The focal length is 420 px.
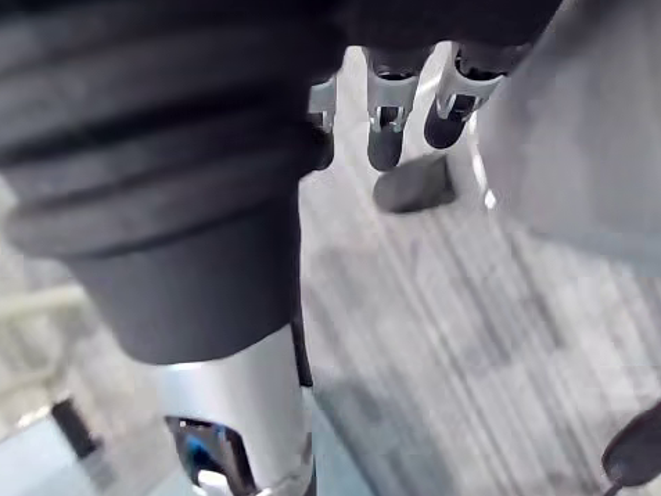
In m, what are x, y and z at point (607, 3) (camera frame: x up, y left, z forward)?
(0.072, -0.081, 0.128)

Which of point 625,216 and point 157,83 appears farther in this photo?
point 625,216

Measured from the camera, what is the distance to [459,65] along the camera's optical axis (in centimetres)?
12.1

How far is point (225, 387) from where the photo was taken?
58 mm

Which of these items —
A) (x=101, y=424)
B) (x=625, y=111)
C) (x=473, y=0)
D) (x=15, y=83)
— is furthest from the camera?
(x=101, y=424)

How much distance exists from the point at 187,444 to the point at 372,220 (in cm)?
53.8

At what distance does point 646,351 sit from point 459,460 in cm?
28.9

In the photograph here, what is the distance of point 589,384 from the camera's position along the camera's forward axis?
54.9 centimetres

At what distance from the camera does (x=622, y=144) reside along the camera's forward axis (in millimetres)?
136

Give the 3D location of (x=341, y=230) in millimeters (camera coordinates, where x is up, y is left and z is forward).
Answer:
(24, -15, 605)

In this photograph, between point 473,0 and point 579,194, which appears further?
point 579,194

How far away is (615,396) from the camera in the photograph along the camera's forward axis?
54.4 cm

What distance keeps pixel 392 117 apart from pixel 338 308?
48.0 centimetres

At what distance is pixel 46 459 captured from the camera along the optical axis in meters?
0.687

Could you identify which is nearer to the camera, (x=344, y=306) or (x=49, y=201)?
(x=49, y=201)

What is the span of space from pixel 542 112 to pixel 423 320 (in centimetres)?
44.5

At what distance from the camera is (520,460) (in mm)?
588

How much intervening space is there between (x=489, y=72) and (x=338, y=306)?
52.3 cm

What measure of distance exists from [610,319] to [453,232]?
22.2 cm

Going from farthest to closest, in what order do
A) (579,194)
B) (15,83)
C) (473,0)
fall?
(579,194) > (473,0) > (15,83)

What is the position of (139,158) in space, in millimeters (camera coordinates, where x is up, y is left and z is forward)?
(9, 19, 42)

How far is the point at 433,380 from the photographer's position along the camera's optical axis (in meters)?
0.602

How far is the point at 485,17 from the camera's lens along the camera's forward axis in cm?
7.8
